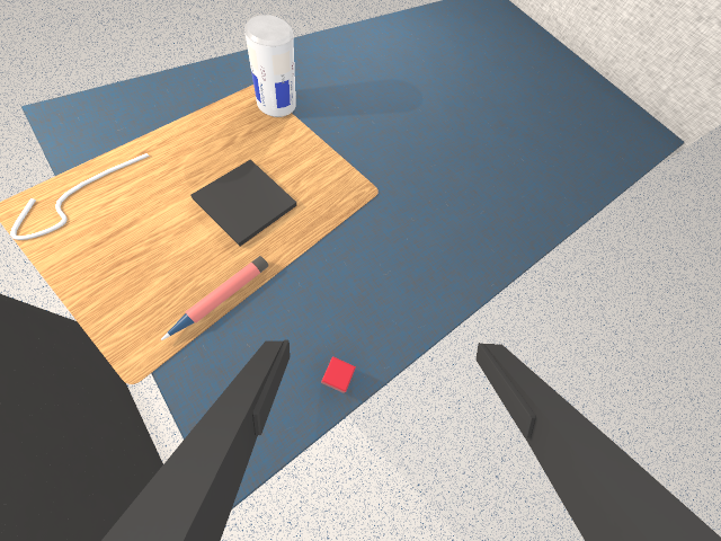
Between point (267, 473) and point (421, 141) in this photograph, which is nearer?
point (267, 473)

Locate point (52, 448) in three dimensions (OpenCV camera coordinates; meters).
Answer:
(-0.599, 0.345, 0.593)

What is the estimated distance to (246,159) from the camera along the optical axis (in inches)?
18.87

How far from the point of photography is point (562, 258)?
1480mm

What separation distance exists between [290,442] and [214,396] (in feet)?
0.327

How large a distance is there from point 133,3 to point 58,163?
206.0 centimetres

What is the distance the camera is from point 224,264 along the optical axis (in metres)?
0.406

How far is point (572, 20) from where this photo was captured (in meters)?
0.743

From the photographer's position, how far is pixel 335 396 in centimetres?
36.5

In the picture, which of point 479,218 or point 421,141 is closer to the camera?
point 479,218

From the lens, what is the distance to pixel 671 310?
1.460 metres

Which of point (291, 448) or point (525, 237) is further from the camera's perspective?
point (525, 237)

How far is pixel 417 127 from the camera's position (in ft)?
1.875

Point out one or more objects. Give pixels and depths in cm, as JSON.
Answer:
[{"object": "can", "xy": [272, 64], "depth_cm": 44.0}, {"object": "marker", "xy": [219, 295], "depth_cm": 37.1}, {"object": "cube", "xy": [338, 374], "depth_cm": 34.7}, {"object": "tile", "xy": [243, 202], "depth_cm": 43.7}]

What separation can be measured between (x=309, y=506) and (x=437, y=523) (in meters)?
0.413

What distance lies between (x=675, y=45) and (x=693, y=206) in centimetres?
173.8

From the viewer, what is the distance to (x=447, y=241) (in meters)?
0.480

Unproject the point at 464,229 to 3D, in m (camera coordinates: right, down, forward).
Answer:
(0.169, -0.067, 0.495)
